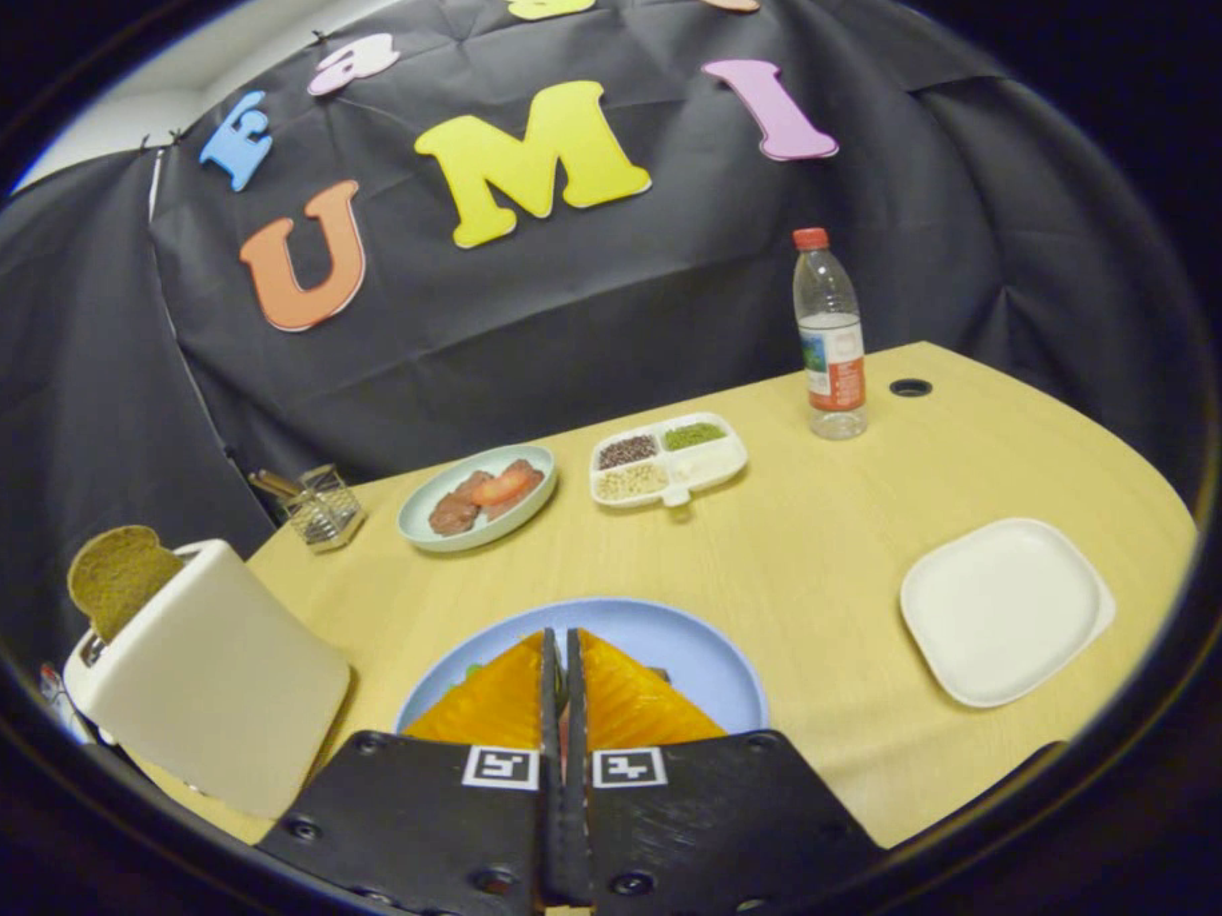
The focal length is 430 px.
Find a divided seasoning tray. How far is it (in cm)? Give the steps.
Position in the image: (641, 470)
Edge pixels: (588, 484), (743, 444)
Span in pixels = √((743 - 588)² + (484 - 444)²) = 160 px
Real span ≈ 16.9 cm
Depth = focal length · real span / span in pixels = 430 · 16.9 / 160 = 45.4 cm
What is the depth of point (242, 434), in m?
0.77
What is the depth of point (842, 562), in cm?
24.4
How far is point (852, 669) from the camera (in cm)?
16.5
